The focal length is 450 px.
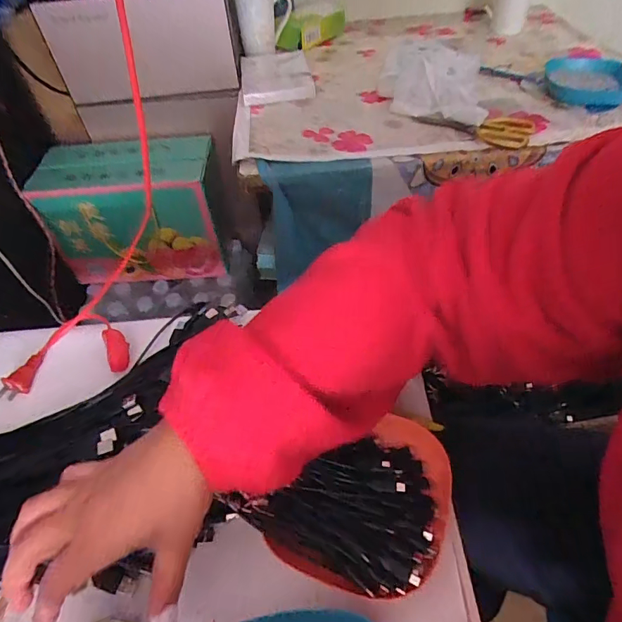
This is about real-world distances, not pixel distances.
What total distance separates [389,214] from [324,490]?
218 millimetres

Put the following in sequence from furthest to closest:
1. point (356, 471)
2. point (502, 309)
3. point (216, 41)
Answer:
1. point (216, 41)
2. point (356, 471)
3. point (502, 309)

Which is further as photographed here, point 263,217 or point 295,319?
point 263,217

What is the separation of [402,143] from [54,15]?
622 mm

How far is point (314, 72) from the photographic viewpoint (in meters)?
0.859

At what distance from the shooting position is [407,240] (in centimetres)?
31.1

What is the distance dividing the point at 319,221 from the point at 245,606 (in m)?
0.539

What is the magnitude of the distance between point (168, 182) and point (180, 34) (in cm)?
27.6

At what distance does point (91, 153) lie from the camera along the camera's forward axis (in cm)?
88.1

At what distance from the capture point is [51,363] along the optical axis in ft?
1.566

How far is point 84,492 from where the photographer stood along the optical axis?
290mm

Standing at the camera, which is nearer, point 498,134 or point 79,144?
point 498,134

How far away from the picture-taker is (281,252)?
0.792m

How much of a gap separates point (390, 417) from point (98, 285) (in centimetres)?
79.8

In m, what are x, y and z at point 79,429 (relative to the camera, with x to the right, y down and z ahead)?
(-0.213, 0.109, 0.411)

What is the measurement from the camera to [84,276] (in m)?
0.948

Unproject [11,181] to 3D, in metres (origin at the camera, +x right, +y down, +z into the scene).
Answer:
(-0.515, -0.222, 0.768)

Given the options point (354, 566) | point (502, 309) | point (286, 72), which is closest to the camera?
point (502, 309)

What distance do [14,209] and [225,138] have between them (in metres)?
0.400

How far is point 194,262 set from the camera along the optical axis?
927mm

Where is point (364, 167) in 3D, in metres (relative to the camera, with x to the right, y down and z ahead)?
(0.080, -0.215, 0.666)

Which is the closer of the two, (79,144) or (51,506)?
(51,506)

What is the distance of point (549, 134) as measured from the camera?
690 mm
